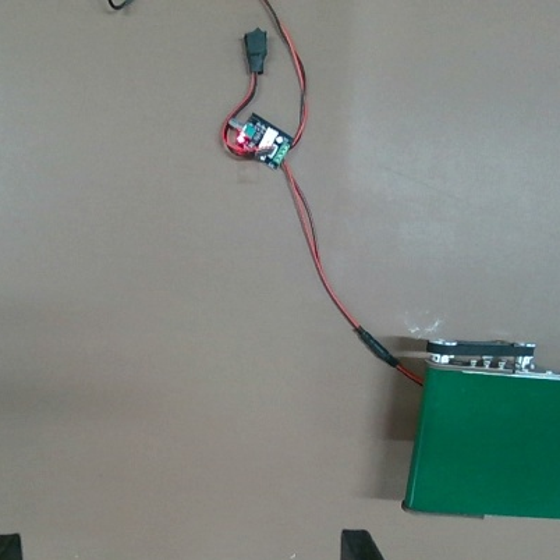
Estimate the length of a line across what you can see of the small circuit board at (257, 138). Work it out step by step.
Real span ≈ 4.9 cm
Edges: (241, 128), (284, 154)
Apparent span = √((284 - 241)² + (154 - 128)²) = 50 px
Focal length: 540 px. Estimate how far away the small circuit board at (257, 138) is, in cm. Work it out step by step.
Depth = focal length × real span / apparent span = 540 × 4.9 / 50 = 52.9 cm
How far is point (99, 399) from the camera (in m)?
0.588
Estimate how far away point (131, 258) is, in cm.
56.0
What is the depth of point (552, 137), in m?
0.546
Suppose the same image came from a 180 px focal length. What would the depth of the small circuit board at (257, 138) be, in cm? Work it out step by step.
Depth = focal length × real span / apparent span = 180 × 4.9 / 50 = 17.6 cm
